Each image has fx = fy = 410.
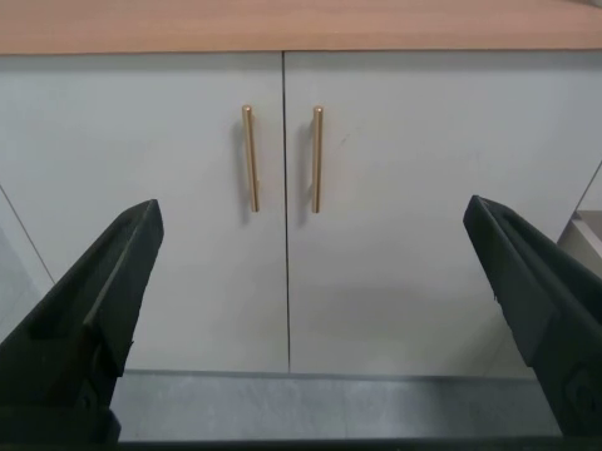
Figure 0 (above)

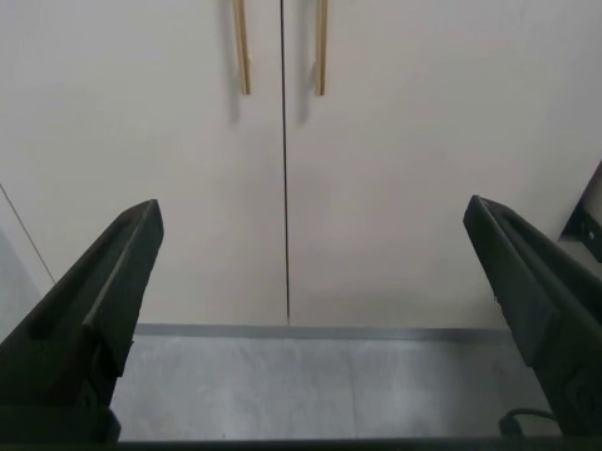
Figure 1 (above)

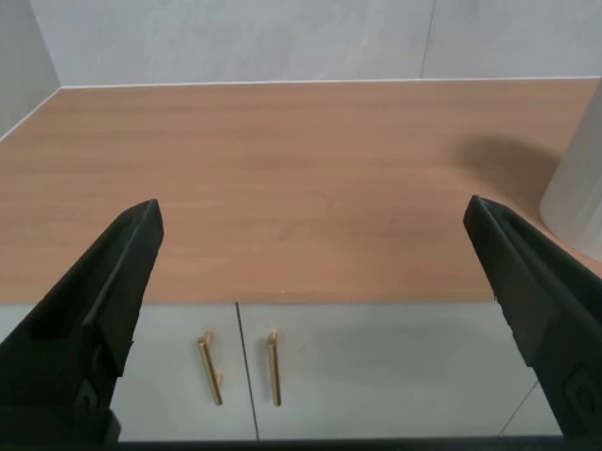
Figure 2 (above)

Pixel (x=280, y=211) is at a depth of 53 cm.
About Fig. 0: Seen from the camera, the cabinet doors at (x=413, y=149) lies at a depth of 53 cm.
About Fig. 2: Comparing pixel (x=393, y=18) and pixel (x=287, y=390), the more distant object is pixel (x=393, y=18).
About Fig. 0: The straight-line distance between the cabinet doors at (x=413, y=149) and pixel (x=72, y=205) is 48 cm.
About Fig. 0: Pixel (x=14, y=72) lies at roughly 45 cm from the camera.
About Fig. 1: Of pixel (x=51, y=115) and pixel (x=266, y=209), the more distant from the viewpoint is pixel (x=266, y=209).
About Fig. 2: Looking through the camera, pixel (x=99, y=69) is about 88 cm away.
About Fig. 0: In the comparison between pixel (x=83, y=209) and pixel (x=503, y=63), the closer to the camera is pixel (x=503, y=63).
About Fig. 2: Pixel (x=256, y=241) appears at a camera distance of 49 cm.
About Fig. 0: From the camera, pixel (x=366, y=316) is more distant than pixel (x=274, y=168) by 22 cm.
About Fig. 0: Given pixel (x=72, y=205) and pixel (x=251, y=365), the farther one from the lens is pixel (x=251, y=365).
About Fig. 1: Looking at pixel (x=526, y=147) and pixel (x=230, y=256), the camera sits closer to pixel (x=526, y=147).
